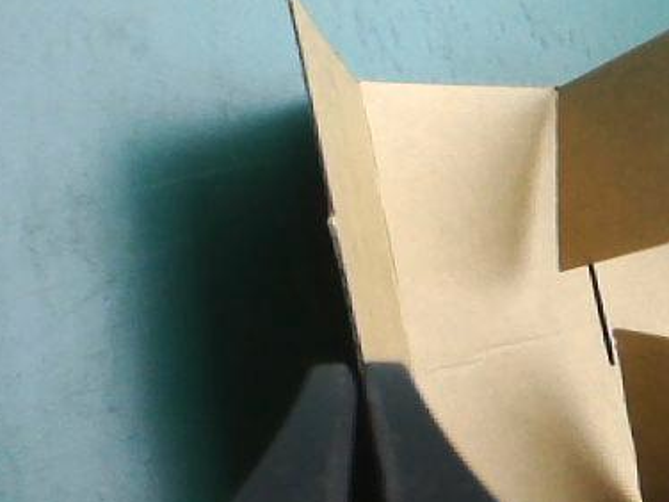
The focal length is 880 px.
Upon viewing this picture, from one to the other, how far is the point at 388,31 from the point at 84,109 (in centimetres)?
12.8

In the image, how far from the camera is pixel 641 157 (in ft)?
0.917

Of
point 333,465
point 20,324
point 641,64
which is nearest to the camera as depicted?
point 333,465

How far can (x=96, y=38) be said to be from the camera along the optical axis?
0.275m

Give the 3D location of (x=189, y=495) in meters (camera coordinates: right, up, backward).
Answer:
(-0.042, -0.071, -0.264)

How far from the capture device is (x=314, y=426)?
0.098m

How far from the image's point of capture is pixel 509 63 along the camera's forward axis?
37.4 centimetres

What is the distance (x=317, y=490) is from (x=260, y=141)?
0.732 ft

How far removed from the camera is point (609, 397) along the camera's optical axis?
1.043 ft

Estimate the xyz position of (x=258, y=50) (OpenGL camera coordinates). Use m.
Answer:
(-0.027, 0.071, -0.306)

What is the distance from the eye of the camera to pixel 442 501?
84 mm

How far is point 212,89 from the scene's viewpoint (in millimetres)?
293

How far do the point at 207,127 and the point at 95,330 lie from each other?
3.00 inches

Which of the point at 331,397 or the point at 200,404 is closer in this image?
the point at 331,397

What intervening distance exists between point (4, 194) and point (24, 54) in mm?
44

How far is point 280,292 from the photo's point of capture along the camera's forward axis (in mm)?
293

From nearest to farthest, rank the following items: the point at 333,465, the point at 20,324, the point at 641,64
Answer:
the point at 333,465 → the point at 20,324 → the point at 641,64

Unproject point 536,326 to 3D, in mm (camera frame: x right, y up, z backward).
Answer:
(70, -26, -306)

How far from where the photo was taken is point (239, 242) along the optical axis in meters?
0.288

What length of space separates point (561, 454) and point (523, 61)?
6.68 inches

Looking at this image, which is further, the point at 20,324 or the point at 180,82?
the point at 180,82

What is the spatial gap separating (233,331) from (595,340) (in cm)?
13.1
